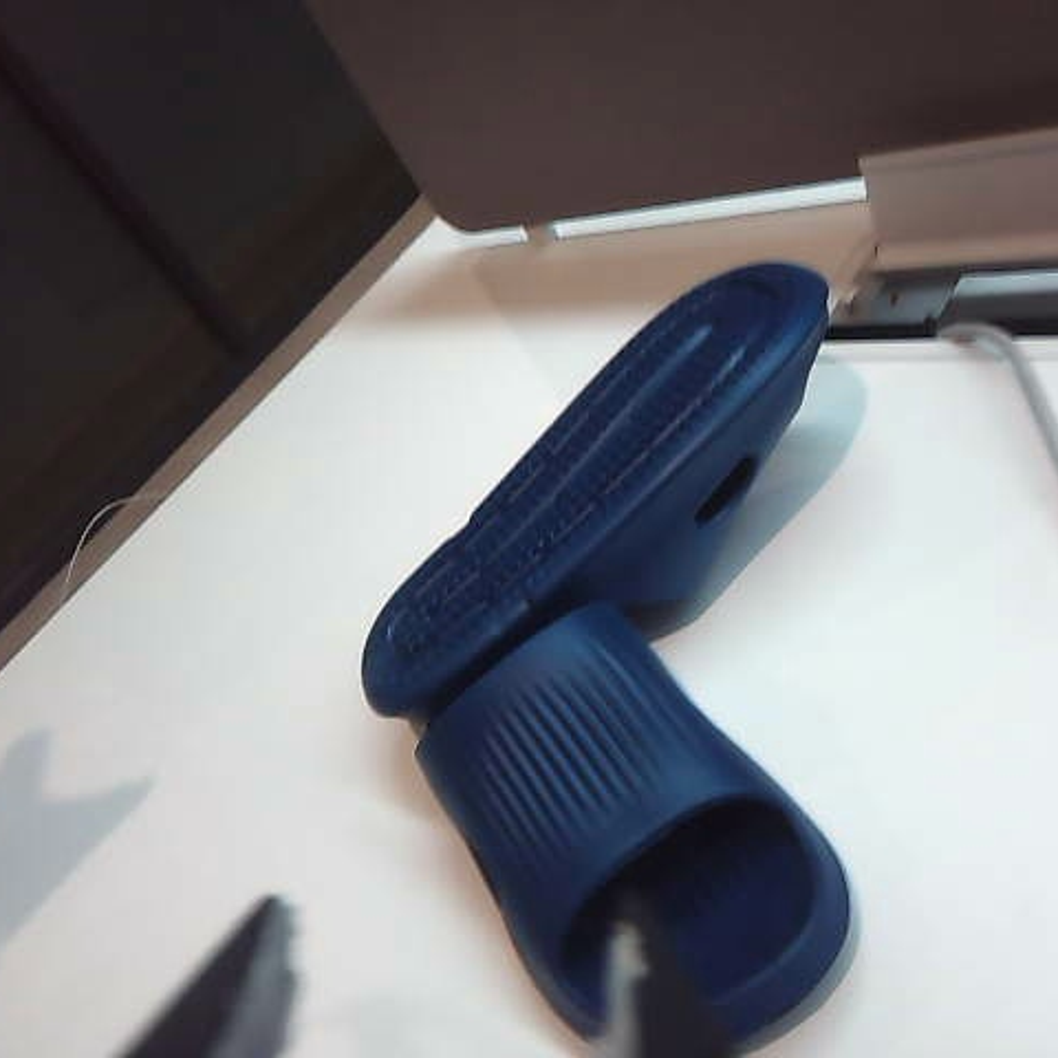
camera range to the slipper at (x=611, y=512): 41.6 centimeters.
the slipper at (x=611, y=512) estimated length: 25.6 centimeters.
